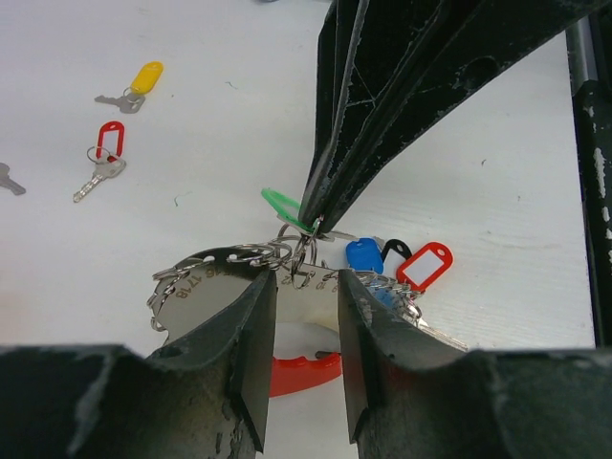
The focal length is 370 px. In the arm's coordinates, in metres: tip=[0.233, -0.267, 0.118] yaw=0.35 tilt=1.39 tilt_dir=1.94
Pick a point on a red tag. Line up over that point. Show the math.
Red tag: pixel (419, 272)
Spot straight below the gripper: (311, 292)
Error right in the picture ~ 0.063 m
Error up in the picture ~ 0.042 m
Picture right, in the arm's axes = (cos(yaw), sin(yaw)) = (cos(0.35), sin(0.35)) = (0.939, 0.343)
Picture up, in the arm's axes = (-sin(yaw), cos(yaw)) = (-0.343, 0.939)
Move = error right * picture right + error up * picture up = 0.063 * (0.939, 0.343) + 0.042 * (-0.343, 0.939) = (0.045, 0.061) m
New position = tip + move = (0.233, -0.267) + (0.045, 0.061) = (0.278, -0.206) m
Distance to move = sqrt(0.045**2 + 0.061**2) = 0.076 m
Already lined up (within 0.02 m)? 0.076 >= 0.02, so no
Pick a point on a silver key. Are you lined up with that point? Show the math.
Silver key: pixel (105, 171)
Spot straight below the gripper: (311, 292)
Error right in the picture ~ -0.188 m
Error up in the picture ~ 0.146 m
Picture right, in the arm's axes = (cos(yaw), sin(yaw)) = (cos(0.35), sin(0.35)) = (0.939, 0.343)
Picture up, in the arm's axes = (-sin(yaw), cos(yaw)) = (-0.343, 0.939)
Move = error right * picture right + error up * picture up = -0.188 * (0.939, 0.343) + 0.146 * (-0.343, 0.939) = (-0.227, 0.073) m
New position = tip + move = (0.233, -0.267) + (-0.227, 0.073) = (0.006, -0.194) m
Distance to move = sqrt((-0.227)**2 + 0.073**2) = 0.238 m
Lined up (within 0.02 m)? 0.238 >= 0.02, so no
